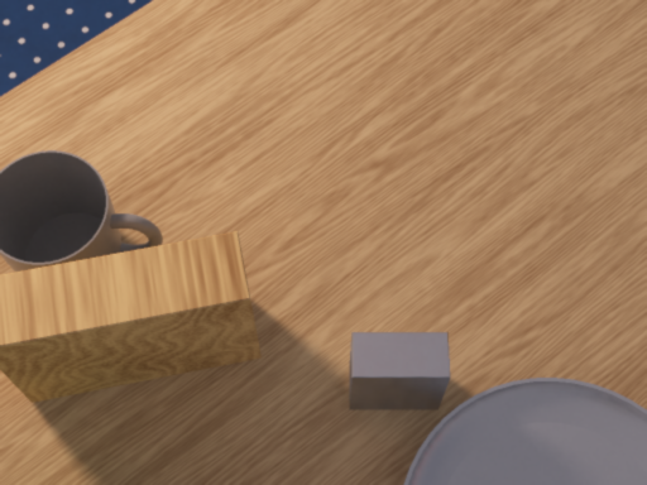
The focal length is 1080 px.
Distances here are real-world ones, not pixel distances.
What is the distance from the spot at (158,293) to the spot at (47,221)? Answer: 18 cm
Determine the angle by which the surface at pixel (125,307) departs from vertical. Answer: 90 degrees
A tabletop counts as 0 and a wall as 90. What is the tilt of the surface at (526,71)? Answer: 0 degrees
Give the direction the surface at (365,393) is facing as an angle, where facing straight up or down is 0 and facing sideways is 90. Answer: 90 degrees
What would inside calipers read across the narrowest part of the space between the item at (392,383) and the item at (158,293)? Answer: 6 cm
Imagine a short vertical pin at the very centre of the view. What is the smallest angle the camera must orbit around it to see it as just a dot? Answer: 23 degrees
